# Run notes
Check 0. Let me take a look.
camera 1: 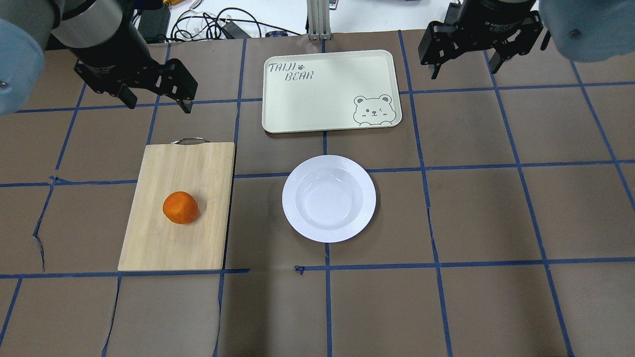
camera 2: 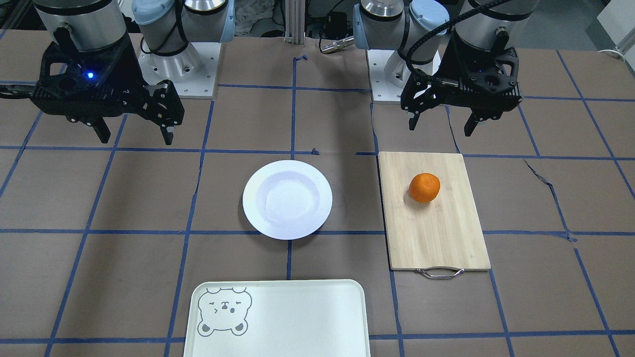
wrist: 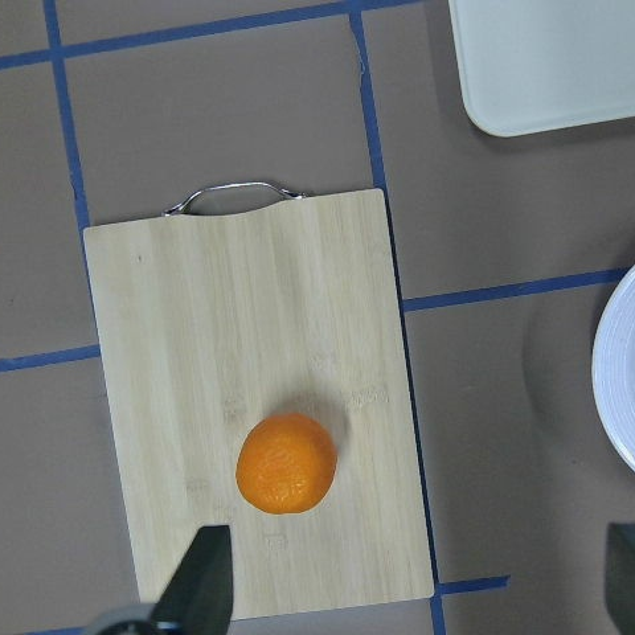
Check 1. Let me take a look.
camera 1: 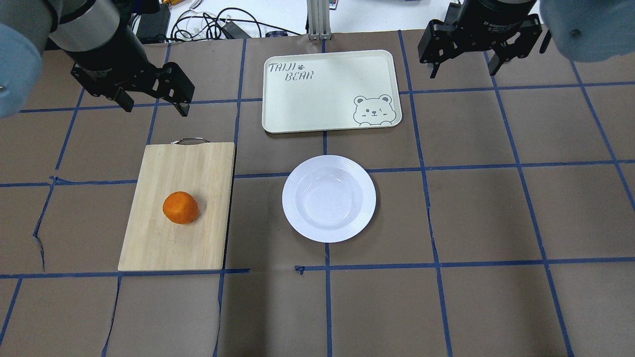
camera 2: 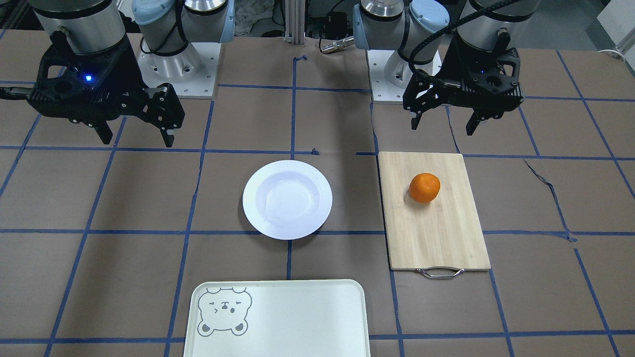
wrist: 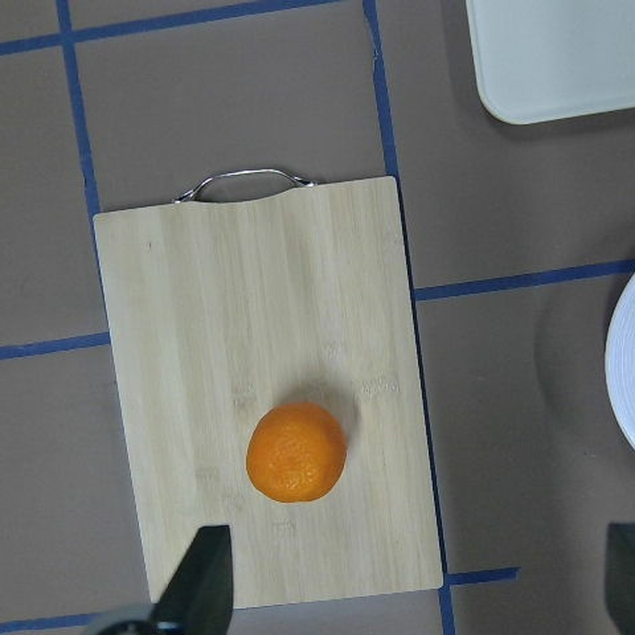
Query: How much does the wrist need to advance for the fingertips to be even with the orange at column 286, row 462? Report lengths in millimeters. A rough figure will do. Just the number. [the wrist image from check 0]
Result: 254
